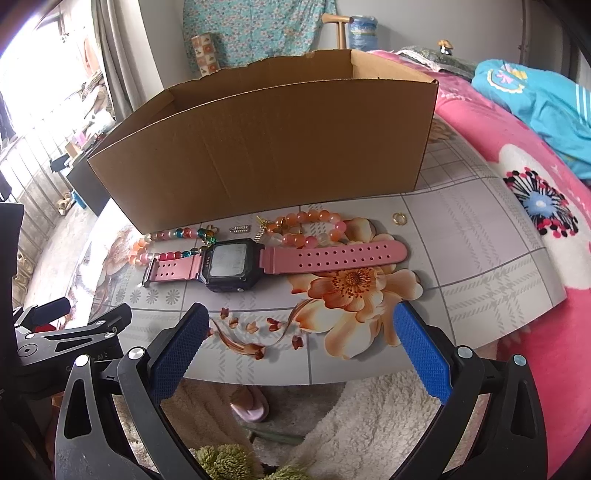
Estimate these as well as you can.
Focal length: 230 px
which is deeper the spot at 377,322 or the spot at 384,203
The spot at 384,203
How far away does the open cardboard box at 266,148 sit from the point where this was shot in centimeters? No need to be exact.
19 centimeters
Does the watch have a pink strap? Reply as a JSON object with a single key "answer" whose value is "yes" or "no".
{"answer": "yes"}
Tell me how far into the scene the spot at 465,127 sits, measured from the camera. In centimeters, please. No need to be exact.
30 centimeters
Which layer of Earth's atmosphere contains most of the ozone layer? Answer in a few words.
The stratosphere
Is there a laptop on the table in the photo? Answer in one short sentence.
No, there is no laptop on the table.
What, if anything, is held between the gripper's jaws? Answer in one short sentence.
The gripper isn't holding anything.
